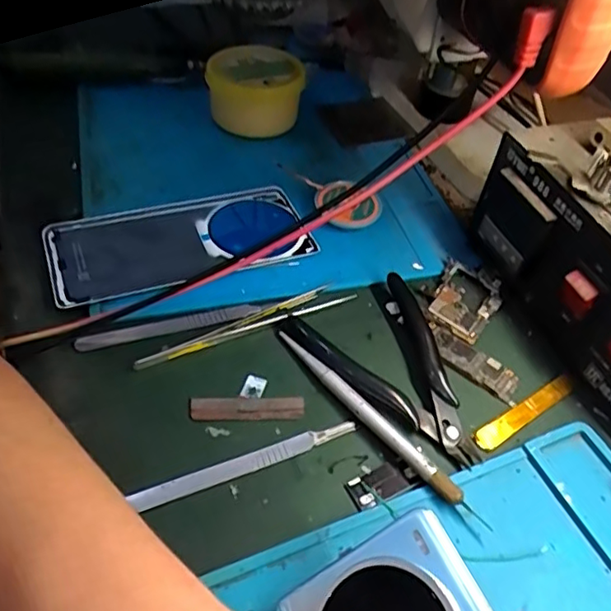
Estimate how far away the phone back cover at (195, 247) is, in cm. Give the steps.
Edge pixels: (47, 269), (298, 218)
Actual size across the line of sight: about 16.6 cm
Apparent size = sqrt((298 - 47)^2 + (269 - 218)^2) = 256 px
Focal length: about 580 px
Depth = focal length * actual size / apparent size = 580 * 16.6 / 256 = 37.6 cm
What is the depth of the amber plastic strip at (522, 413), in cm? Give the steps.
Edge pixels: (477, 446), (570, 378)
Actual size across the line of sight: about 6.2 cm
Apparent size = sqrt((570 - 477)^2 + (446 - 378)^2) = 115 px
Depth = focal length * actual size / apparent size = 580 * 6.2 / 115 = 31.3 cm
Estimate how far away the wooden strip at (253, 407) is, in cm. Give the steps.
Edge pixels: (188, 408), (304, 408)
Actual size across the line of sight: about 6.0 cm
Apparent size = 304 - 188 = 116 px
Depth = focal length * actual size / apparent size = 580 * 6.0 / 116 = 30.0 cm
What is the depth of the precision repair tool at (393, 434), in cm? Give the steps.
Edge pixels: (279, 331), (491, 530)
Actual size across the line of sight: about 14.8 cm
Apparent size = sqrt((491 - 279)^2 + (530 - 331)^2) = 291 px
Depth = focal length * actual size / apparent size = 580 * 14.8 / 291 = 29.5 cm
